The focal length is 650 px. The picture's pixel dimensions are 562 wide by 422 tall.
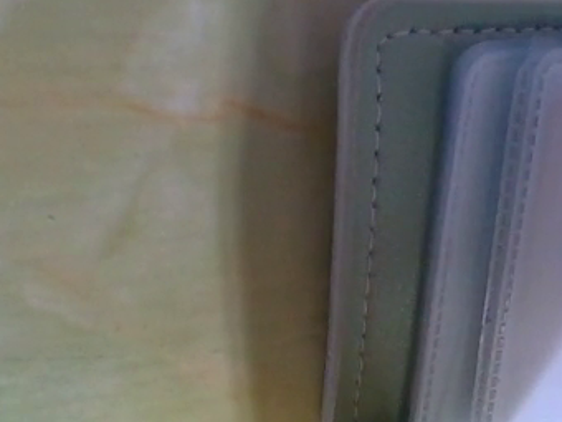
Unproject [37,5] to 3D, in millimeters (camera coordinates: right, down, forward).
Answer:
(-21, -17, 59)

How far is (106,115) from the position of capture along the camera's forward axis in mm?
64

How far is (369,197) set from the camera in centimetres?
7.5

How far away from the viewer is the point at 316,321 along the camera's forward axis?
8.2 centimetres

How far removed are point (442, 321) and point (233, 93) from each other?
0.126 ft

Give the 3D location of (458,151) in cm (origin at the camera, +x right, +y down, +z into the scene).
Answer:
(2.0, -0.7, 7.2)

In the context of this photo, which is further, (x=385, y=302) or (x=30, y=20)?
(x=385, y=302)

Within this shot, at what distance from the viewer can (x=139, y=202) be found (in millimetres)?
68

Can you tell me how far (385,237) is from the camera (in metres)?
0.077

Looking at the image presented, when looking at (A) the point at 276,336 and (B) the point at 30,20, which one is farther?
(A) the point at 276,336

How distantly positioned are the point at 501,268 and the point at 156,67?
0.154 ft

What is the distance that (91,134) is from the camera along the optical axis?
0.064 meters

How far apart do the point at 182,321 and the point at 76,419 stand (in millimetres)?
15

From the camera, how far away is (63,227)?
2.61 inches

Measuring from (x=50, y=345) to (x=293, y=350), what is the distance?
2.8cm

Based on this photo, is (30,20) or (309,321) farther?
(309,321)

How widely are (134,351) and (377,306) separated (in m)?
0.029

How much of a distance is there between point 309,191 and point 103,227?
2.3 centimetres

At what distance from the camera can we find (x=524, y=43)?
0.232 feet

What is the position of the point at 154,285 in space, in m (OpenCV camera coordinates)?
(-0.013, 0.008, 0.072)

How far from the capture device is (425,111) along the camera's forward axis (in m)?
0.072
